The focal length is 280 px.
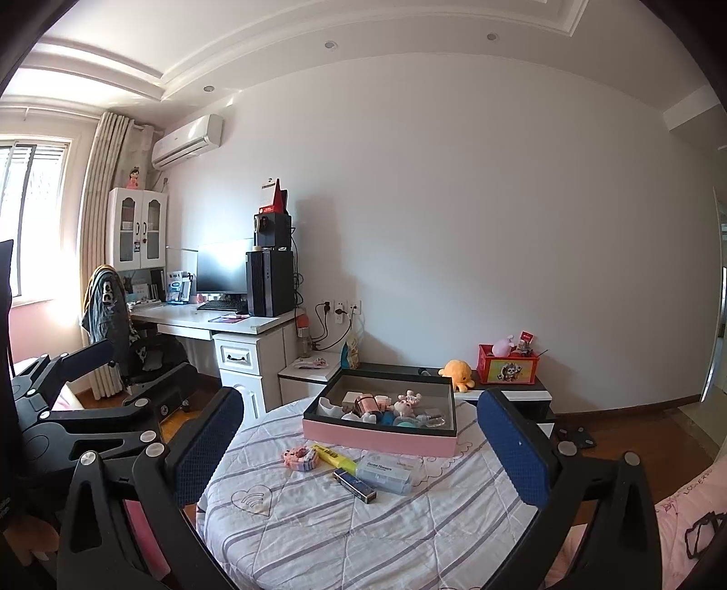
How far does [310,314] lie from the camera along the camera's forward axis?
1.79 metres

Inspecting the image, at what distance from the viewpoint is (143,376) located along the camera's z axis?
142.5cm

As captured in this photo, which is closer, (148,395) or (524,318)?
(148,395)

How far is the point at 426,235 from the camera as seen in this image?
1.56 metres

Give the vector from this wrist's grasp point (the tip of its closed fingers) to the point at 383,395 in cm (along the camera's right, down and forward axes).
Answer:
(6.2, 17.4, 54.5)

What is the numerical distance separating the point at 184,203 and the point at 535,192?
8.855ft

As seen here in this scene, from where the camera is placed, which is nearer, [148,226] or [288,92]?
[288,92]

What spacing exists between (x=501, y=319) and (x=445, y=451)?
4.290ft

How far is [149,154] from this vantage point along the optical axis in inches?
74.11

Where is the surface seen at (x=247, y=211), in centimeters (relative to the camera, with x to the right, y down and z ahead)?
(-80.1, -72.0, 182.5)

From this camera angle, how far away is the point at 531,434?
0.242 ft

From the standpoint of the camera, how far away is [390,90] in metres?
1.46

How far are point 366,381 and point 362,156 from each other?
4.772 ft

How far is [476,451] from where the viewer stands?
1.410ft

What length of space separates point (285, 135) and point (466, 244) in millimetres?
1457

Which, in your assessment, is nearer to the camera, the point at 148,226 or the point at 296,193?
the point at 296,193

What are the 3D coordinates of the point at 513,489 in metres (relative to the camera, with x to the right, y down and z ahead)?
(0.239, 0.277, 0.318)

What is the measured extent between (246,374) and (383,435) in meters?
1.10

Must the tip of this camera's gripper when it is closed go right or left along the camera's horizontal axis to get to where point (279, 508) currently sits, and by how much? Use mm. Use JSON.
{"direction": "left", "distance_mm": 112}

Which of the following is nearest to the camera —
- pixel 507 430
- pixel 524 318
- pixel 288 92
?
pixel 507 430

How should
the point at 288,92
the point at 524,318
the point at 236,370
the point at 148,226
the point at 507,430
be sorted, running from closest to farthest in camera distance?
1. the point at 507,430
2. the point at 236,370
3. the point at 524,318
4. the point at 288,92
5. the point at 148,226

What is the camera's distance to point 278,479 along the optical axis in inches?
14.68

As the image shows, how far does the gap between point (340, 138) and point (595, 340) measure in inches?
85.28

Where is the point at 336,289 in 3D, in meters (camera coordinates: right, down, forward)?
(-0.138, -0.133, 1.736)

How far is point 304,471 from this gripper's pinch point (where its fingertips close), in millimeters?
364

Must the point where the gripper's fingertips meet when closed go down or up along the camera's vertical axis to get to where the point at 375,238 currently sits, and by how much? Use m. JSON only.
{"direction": "up", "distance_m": 0.466}

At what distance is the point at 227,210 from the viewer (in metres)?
1.87
